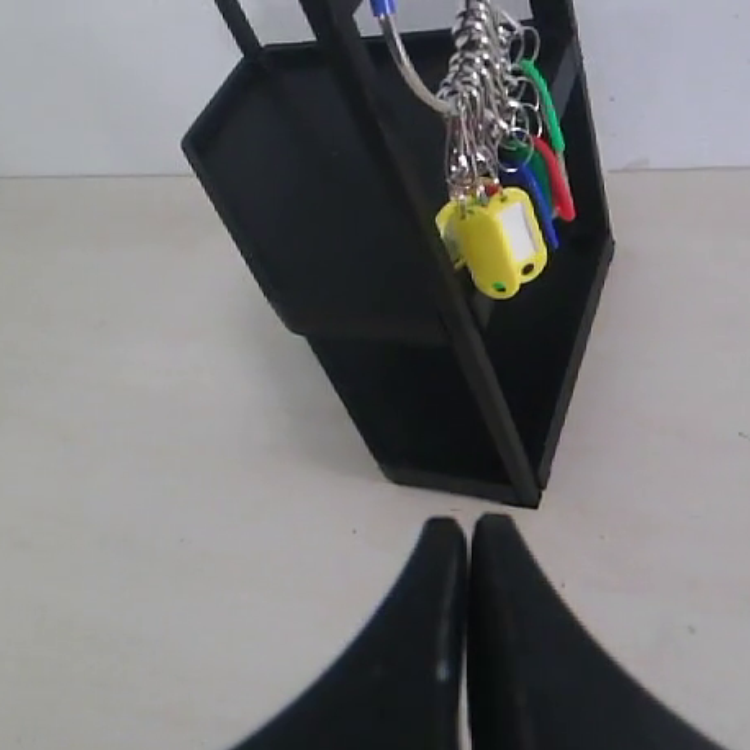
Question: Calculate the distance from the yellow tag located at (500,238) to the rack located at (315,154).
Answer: The actual distance between the yellow tag located at (500,238) and the rack located at (315,154) is close to 18.2 cm.

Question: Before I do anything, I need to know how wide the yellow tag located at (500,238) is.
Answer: The breadth of the yellow tag located at (500,238) is about 3.6 cm.

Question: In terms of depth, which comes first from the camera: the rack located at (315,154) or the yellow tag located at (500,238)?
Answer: Comparing the rack located at (315,154) with the yellow tag located at (500,238), the nearer to the camera is the yellow tag.

